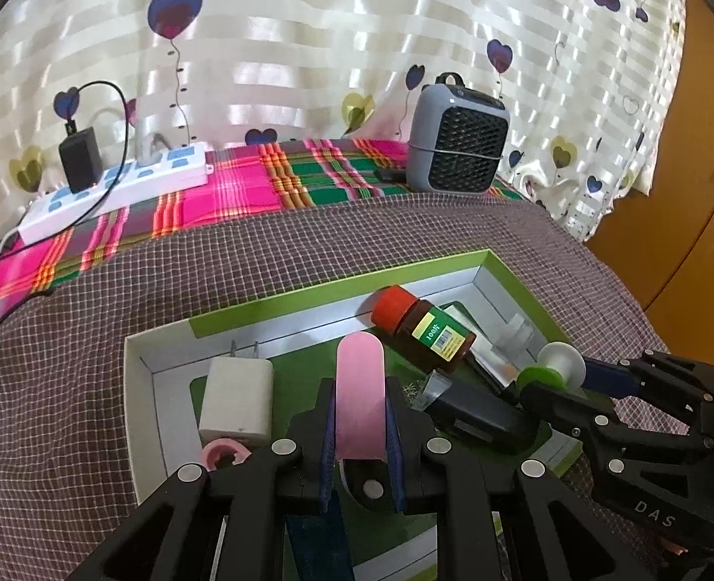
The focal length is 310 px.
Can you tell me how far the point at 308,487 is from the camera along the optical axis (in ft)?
0.212

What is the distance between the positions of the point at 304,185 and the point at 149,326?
0.214 meters

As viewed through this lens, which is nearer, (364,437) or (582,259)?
(364,437)

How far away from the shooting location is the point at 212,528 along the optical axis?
0.184 ft

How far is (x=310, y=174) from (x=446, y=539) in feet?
1.139

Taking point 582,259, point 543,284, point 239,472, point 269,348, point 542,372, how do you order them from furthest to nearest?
point 582,259
point 543,284
point 269,348
point 542,372
point 239,472

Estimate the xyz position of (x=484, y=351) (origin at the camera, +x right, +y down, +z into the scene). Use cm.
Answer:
(7.9, 3.7, 17.6)

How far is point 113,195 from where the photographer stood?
242 millimetres

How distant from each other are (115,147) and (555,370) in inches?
20.10

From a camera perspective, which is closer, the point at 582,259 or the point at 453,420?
the point at 453,420

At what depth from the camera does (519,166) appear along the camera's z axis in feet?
1.889

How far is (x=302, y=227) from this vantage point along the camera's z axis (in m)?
0.253

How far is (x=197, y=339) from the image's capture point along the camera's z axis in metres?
0.145

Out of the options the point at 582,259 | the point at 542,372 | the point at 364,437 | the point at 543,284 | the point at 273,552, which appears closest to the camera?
the point at 273,552

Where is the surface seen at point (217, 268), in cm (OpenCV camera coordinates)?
(-10.1, -1.7, 20.7)

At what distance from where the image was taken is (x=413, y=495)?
0.062m

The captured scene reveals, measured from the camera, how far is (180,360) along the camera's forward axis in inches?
5.79

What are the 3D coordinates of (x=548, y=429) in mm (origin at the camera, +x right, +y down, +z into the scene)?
(121, 86, 152)

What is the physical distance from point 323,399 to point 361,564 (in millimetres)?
83

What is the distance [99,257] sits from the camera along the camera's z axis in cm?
19.9

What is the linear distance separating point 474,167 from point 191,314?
0.313 m

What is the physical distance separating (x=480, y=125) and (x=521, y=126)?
32.3 centimetres

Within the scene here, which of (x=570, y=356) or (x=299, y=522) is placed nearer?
(x=299, y=522)
